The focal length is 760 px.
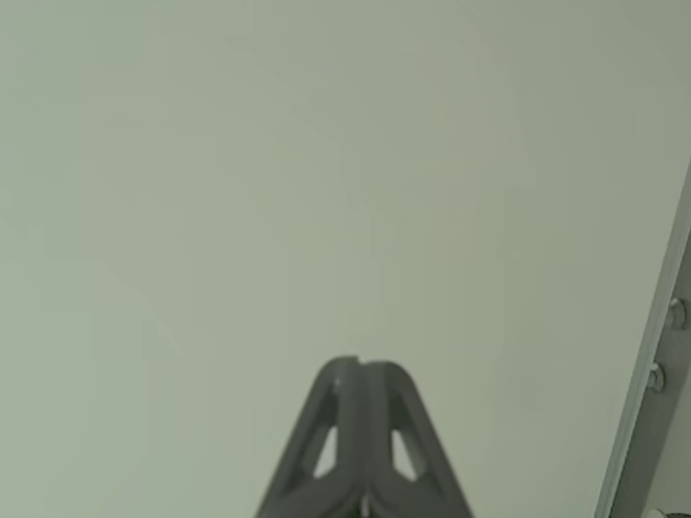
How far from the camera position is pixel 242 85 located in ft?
2.212

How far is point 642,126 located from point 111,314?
1.783 ft

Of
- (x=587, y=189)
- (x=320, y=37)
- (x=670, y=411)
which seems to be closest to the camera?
(x=320, y=37)

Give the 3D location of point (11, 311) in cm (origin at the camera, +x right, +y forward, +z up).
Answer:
(-32.7, 73.5, -5.2)

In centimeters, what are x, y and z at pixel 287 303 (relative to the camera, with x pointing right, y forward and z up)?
(-5.9, 77.1, -4.6)

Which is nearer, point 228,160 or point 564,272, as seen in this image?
point 228,160

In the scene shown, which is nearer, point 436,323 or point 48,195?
point 48,195

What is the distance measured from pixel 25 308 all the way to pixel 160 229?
0.159 m

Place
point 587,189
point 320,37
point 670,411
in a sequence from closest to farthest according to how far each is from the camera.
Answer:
point 320,37 → point 587,189 → point 670,411

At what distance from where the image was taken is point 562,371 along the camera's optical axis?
843 mm

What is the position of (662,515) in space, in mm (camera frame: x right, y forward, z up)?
(344, 801, -278)

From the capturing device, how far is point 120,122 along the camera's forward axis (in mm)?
676

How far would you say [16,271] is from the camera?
2.355 feet

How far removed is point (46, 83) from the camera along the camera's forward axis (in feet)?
2.144

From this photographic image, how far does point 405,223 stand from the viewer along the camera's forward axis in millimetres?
745

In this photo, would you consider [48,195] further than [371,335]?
No

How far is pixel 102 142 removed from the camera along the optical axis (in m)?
0.680

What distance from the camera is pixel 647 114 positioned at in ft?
2.355

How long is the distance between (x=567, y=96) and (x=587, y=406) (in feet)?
1.207

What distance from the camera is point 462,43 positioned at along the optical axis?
67.5cm

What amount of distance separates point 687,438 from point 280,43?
649 millimetres

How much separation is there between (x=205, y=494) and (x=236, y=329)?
0.744ft

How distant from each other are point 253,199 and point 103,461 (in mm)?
354
